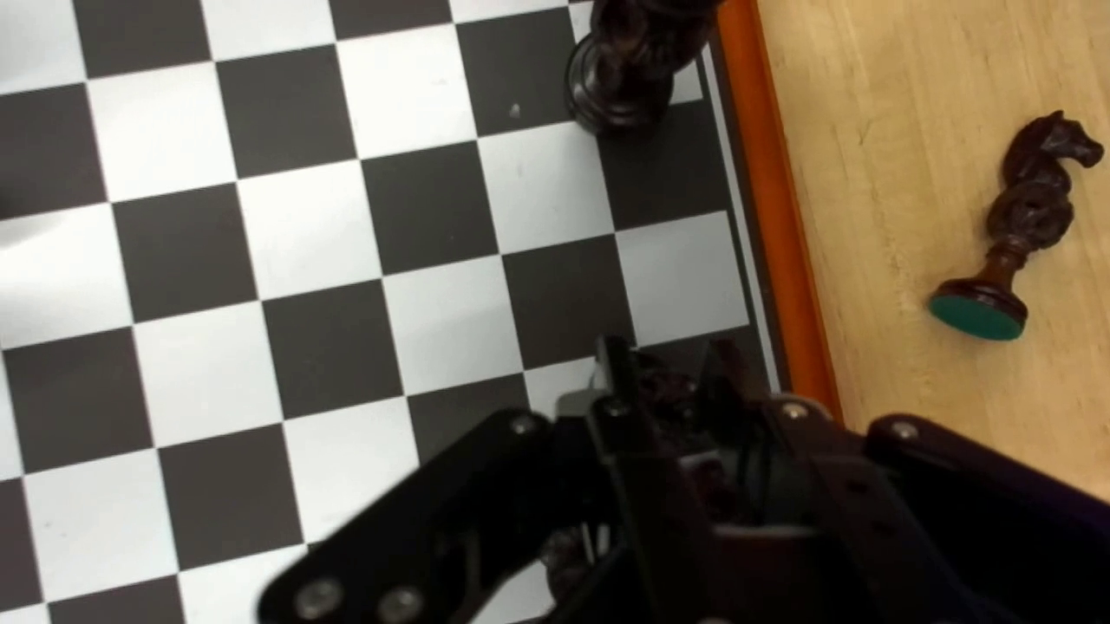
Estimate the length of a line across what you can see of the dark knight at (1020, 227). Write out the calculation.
Physical size ≈ 9.1 cm
Edge pixels: (965, 333), (1077, 121)
Apparent size = √((1077 − 965)² + (333 − 121)²) = 240 px
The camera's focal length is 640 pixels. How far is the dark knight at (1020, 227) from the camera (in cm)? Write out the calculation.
Depth = focal length × physical size ÷ apparent size = 640 × 9.1 ÷ 240 = 24.3 cm
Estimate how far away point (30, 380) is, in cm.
20.0
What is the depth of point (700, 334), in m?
0.219
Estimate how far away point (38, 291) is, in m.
0.201
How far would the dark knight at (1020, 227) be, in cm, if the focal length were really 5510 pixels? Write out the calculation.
Depth = focal length × physical size ÷ apparent size = 5510 × 9.1 ÷ 240 = 208.9 cm
